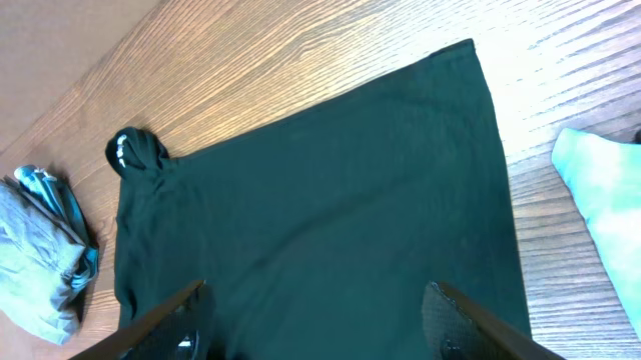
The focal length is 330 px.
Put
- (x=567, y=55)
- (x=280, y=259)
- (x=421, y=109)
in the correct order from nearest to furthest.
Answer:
1. (x=567, y=55)
2. (x=421, y=109)
3. (x=280, y=259)

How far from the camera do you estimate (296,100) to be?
354mm

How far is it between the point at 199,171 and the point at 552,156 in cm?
39.2

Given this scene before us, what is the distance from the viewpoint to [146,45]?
47.3 centimetres

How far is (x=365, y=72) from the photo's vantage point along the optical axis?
1.027 ft

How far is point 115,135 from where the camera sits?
1.642ft

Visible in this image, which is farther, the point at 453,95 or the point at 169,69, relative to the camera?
the point at 169,69

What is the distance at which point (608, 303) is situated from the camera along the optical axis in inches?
9.32

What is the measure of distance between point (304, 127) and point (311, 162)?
0.127 ft

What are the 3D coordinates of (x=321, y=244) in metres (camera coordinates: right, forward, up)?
(0.004, 0.356, -0.072)

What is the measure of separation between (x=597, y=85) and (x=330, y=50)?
221 millimetres

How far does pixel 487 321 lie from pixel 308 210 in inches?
11.72

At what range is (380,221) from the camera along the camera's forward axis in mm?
320

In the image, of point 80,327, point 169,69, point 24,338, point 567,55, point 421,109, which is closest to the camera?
point 567,55

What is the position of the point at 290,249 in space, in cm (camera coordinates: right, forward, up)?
(-3.1, 37.6, -8.2)

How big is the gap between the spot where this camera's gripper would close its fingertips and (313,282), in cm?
28.3

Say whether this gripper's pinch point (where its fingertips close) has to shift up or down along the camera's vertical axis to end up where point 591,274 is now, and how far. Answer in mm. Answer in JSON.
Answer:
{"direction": "down", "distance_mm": 37}

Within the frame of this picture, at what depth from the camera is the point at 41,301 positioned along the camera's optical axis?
0.561 m

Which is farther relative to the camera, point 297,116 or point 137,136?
point 137,136

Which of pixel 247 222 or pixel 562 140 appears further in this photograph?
pixel 247 222

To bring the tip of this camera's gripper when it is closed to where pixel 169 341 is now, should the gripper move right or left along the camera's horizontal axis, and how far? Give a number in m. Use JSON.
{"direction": "left", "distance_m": 0.032}

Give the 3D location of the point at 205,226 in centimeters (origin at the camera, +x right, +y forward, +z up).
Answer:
(-15.4, 44.6, -6.6)

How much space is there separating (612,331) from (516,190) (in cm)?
12.0

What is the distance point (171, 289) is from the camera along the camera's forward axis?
498 mm

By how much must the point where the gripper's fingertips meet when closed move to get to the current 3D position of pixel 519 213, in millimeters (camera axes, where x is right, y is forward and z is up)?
(162, 165, 7)

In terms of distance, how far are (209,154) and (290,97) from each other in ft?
0.477

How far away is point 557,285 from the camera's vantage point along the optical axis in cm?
25.1
